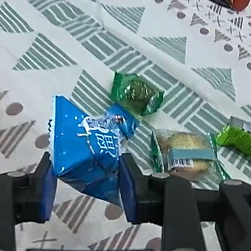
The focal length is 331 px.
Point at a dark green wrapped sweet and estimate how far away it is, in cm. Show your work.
Location: (136, 92)
Edges: (114, 80), (158, 109)
Span in the image = √((158 − 114)² + (109 − 80)²) = 53 px
Real span ≈ 5.8 cm
Depth = focal length × real span / span in the image = 331 × 5.8 / 53 = 36.2 cm
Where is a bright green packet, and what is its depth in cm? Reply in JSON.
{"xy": [247, 138], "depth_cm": 32.4}
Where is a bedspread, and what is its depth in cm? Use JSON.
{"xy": [181, 34], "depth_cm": 48.5}
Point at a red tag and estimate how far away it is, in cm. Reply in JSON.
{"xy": [241, 1], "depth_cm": 58.0}
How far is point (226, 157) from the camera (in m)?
0.329
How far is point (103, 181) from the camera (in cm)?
14.3
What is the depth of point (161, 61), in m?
0.426
